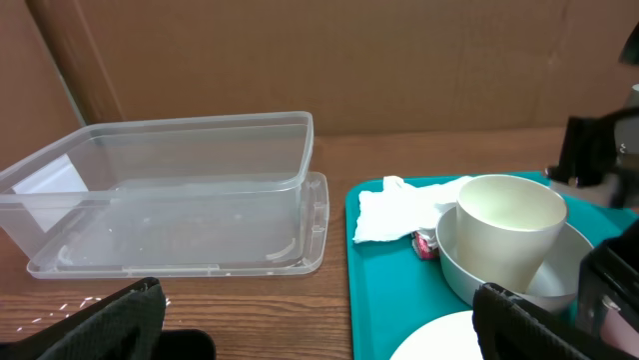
Is the cup sitting left or right of the fingertips? Answer in a sentence. Compared with the jaws, the cup is off to the right.
Is the separation between the tray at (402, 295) and the tool tip below 420 mm? Return a boolean. true
What's the approach-axis offset to the cup from the fingertips? Answer in a sentence. Counting only the direction the gripper points, the cup is ahead of the jaw tips by 158 mm.
